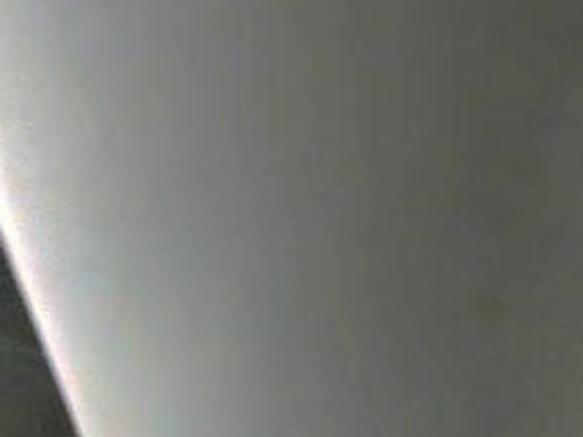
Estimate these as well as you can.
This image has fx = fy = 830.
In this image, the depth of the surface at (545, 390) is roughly 4.9 cm.
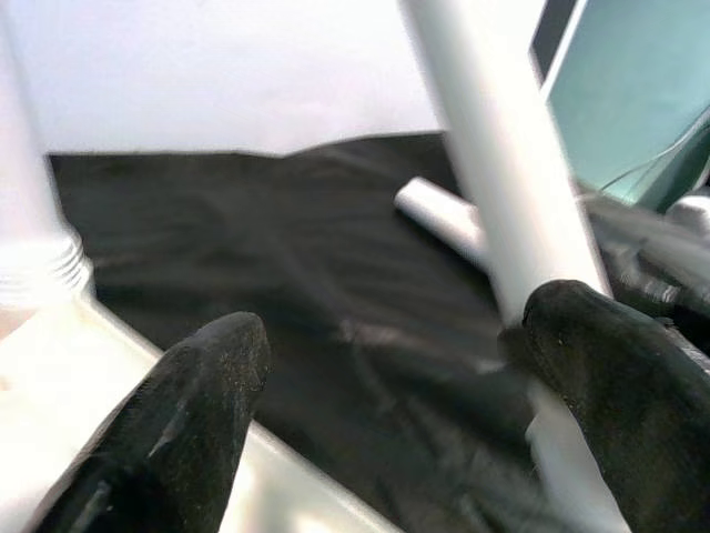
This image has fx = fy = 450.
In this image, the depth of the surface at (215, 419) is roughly 7.0 cm.
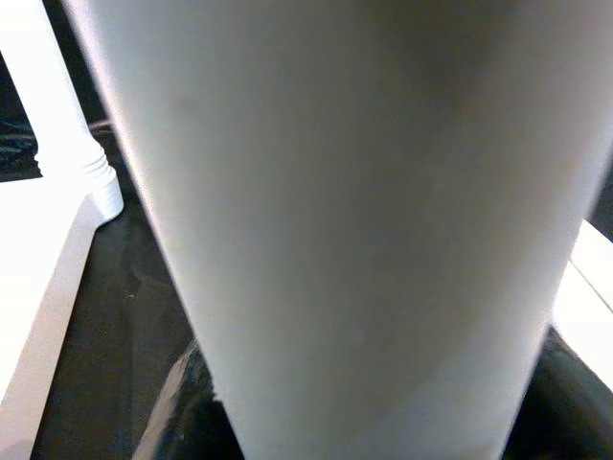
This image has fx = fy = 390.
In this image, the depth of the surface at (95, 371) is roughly 21.4 cm.
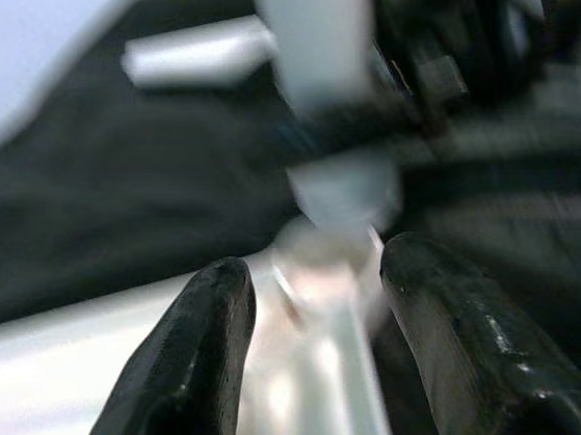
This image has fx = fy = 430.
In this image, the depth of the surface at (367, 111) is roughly 12.8 cm.
